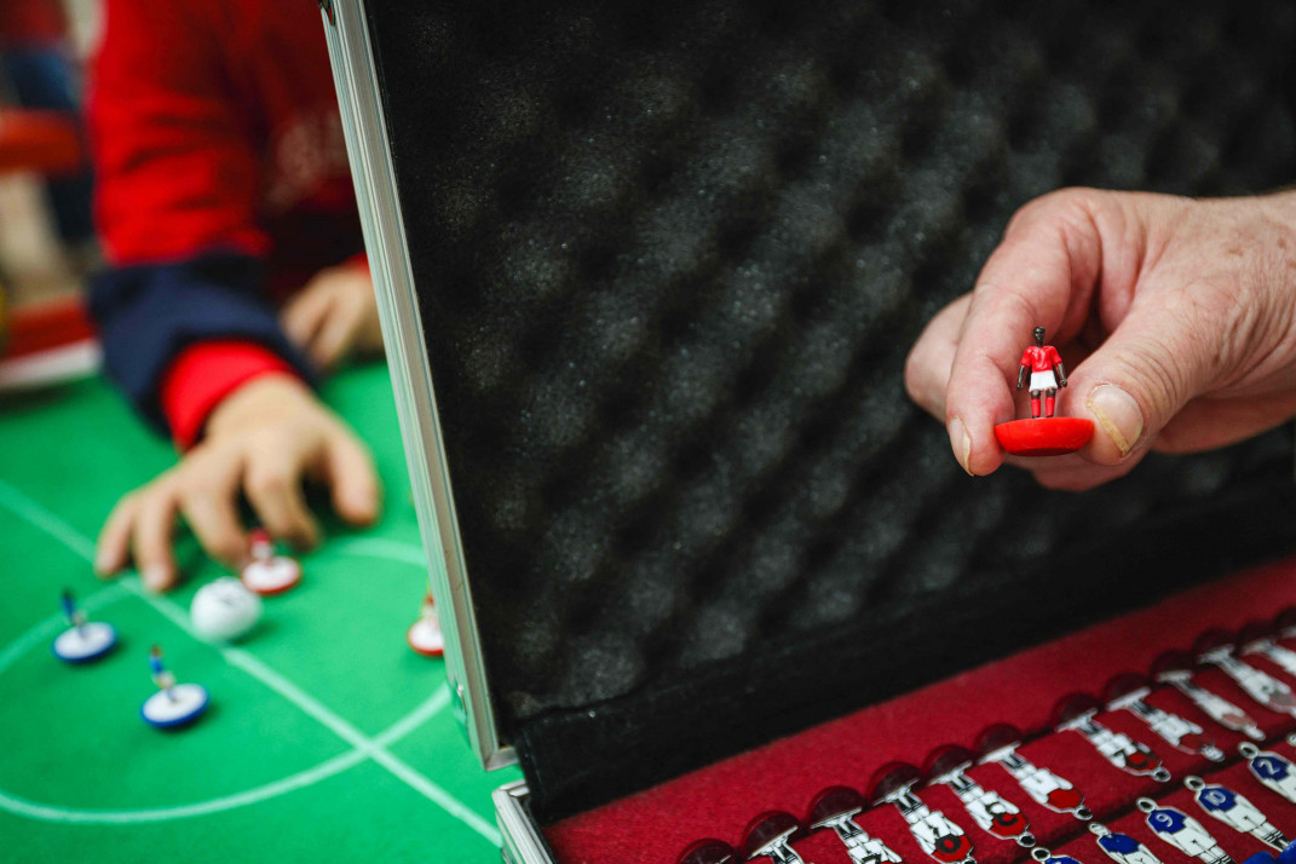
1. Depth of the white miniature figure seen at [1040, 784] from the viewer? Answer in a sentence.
The white miniature figure seen at [1040, 784] is at a depth of 29.9 centimeters.
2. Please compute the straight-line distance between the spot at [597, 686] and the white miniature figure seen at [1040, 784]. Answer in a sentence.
The segment joining the spot at [597, 686] and the white miniature figure seen at [1040, 784] has a length of 12.7 centimeters.
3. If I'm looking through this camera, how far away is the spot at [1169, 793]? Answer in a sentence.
The camera sees the spot at [1169, 793] at a depth of 29.9 centimeters.
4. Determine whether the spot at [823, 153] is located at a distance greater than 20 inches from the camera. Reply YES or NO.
NO.
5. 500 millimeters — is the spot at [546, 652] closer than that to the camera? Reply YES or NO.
YES.
